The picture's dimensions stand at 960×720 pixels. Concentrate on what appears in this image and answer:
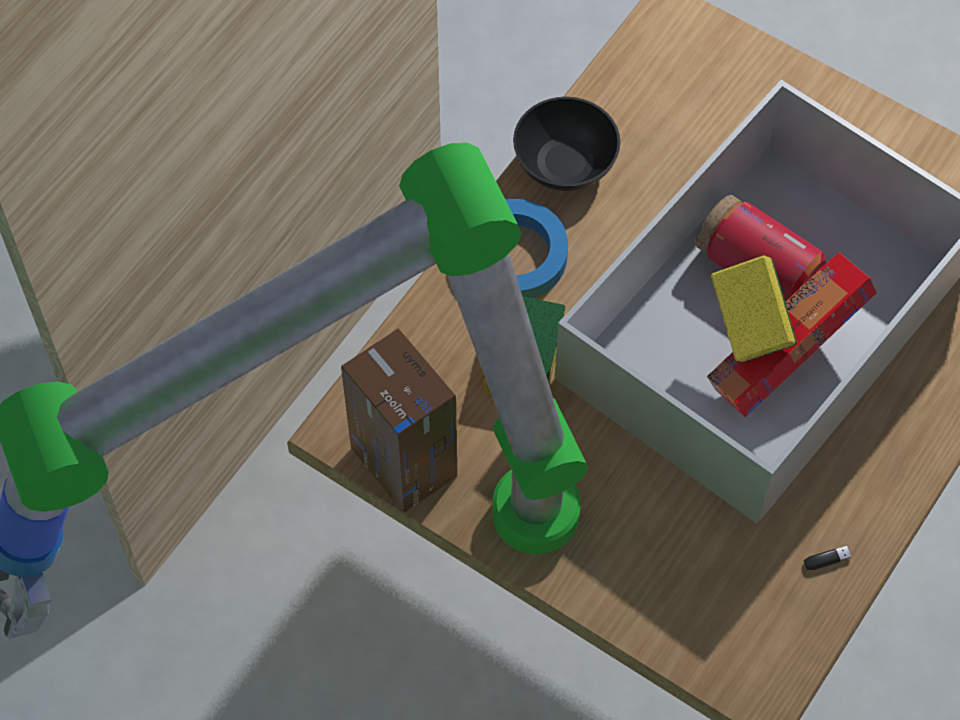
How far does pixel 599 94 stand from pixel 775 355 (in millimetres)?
410

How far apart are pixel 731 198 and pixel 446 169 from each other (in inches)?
29.46

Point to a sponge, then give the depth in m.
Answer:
(753, 309), 2.084 m

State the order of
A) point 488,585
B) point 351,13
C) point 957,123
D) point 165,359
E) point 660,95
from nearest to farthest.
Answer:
1. point 165,359
2. point 660,95
3. point 351,13
4. point 488,585
5. point 957,123

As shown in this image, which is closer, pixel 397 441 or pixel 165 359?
pixel 165 359

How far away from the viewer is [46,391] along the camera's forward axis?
1.542 meters

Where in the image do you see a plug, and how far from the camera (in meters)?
(827, 558), 2.063 meters

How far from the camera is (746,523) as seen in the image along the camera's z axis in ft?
6.856

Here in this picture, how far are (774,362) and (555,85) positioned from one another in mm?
1353

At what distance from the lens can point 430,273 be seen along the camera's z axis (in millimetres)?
2225

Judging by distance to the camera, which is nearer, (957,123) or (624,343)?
(624,343)

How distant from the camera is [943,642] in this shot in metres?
2.918

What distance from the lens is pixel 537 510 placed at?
2.021 meters

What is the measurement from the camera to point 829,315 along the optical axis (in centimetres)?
209.8

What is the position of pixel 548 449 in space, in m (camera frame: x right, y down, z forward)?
(0.063, 0.082, 1.901)

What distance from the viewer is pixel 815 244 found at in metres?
2.240

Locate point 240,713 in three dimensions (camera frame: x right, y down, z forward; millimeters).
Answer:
(-330, 488, 2868)

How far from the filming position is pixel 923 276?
2221 millimetres

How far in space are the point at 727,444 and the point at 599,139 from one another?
17.49 inches
